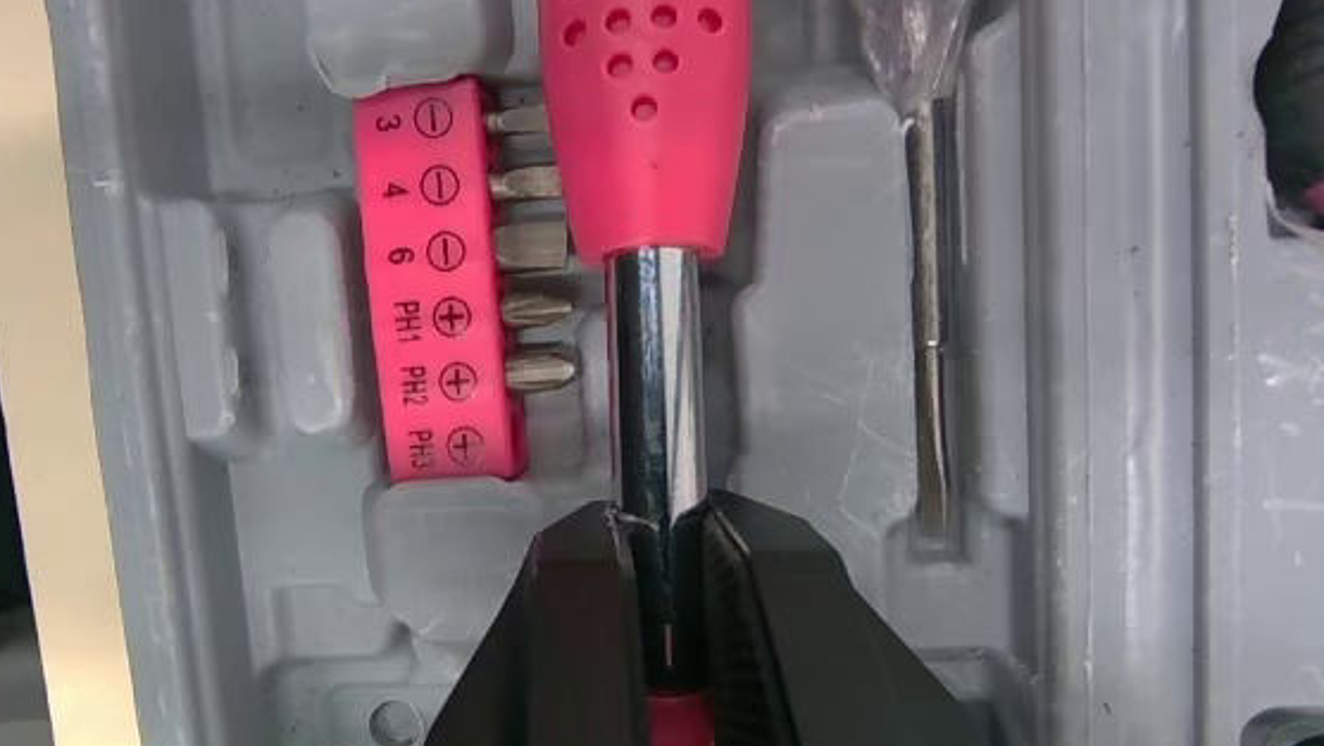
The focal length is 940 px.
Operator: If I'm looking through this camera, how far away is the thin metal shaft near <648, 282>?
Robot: 9.4 centimetres.
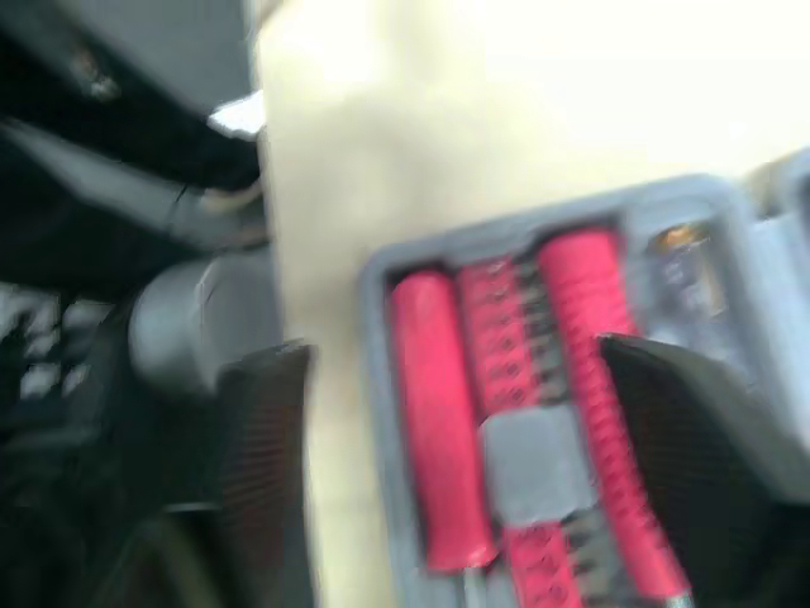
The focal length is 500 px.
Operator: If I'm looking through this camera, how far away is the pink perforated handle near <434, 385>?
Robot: 15.6 centimetres.
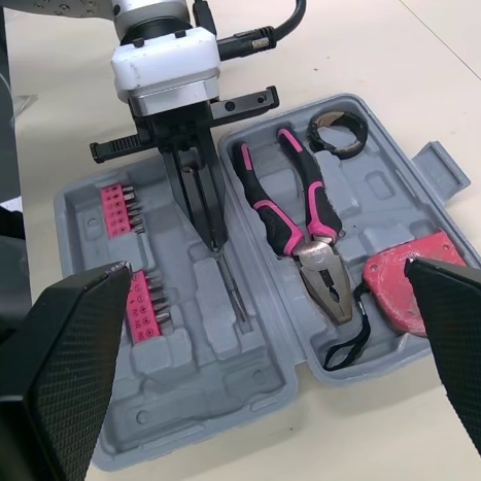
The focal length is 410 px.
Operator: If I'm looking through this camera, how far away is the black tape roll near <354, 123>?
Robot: 31.1 centimetres.
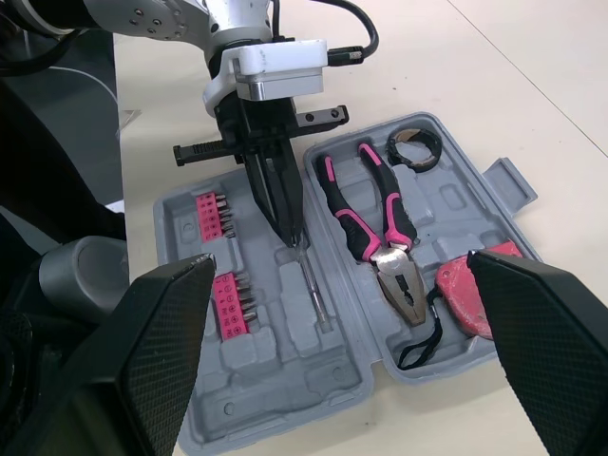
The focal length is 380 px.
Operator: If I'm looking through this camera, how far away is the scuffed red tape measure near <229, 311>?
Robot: 25.1 centimetres.
